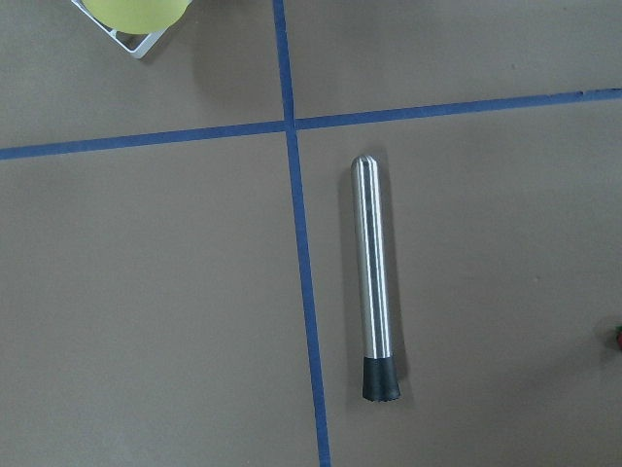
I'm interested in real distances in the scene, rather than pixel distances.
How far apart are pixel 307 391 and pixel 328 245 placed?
0.13m

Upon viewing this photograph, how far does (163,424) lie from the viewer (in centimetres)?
40.2

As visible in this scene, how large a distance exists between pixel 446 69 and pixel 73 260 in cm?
37.5

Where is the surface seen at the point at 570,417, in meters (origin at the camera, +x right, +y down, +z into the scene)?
(0.234, 0.164, 0.407)

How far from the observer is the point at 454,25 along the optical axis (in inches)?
16.04

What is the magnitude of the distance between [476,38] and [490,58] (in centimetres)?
2.2

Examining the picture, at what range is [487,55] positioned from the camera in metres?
0.41

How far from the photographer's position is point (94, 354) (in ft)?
1.32

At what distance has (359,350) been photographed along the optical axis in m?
0.41

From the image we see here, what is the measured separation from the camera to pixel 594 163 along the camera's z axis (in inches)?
16.09

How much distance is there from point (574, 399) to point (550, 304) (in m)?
0.09

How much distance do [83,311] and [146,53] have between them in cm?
23.6

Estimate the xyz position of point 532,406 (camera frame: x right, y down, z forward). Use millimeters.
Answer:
(199, 153, 407)

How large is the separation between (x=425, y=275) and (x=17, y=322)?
365 millimetres

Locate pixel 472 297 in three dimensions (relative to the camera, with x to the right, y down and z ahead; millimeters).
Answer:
(145, 55, 407)

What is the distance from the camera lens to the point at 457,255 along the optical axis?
0.41m

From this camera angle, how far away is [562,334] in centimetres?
40.8

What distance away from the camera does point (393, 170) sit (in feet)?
1.33
